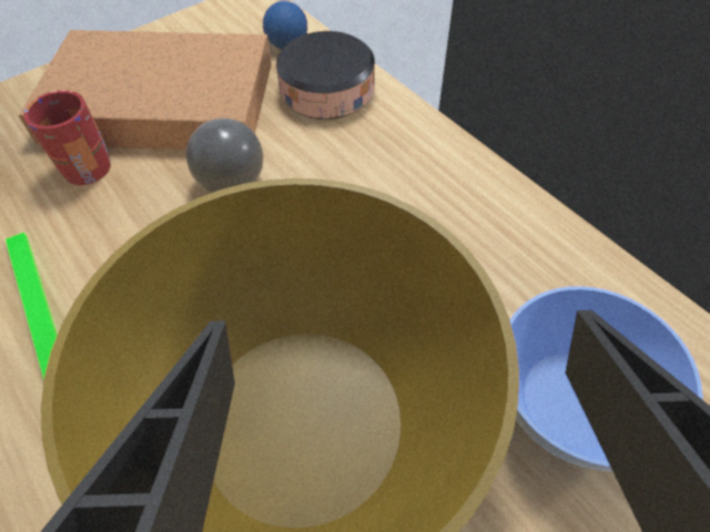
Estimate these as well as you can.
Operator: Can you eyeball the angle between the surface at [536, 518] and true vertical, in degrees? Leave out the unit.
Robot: 90
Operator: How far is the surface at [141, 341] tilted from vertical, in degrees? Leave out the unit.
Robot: 24
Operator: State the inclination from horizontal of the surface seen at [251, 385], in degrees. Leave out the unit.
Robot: 0
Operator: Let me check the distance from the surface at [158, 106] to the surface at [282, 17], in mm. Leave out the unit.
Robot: 147
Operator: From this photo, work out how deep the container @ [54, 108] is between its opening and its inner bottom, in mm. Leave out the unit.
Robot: 56
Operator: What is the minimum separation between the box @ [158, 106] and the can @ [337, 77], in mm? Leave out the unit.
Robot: 13
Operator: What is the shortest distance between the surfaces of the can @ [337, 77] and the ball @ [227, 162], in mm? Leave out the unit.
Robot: 63
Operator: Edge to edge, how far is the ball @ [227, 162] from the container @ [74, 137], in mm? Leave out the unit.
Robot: 72
